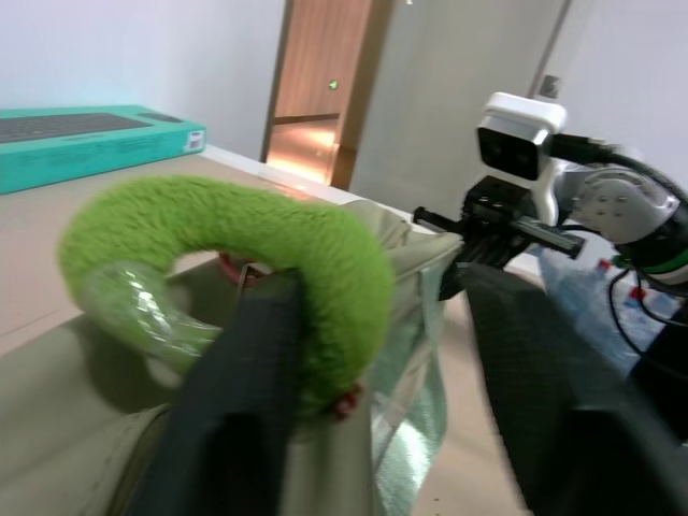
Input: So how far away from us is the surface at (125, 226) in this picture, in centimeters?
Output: 9.3
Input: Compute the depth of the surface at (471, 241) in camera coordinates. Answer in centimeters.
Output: 29.0
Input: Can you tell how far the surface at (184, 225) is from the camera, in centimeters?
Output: 9.9
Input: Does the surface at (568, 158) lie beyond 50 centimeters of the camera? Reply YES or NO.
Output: NO
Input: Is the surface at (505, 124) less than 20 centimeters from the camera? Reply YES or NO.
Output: NO
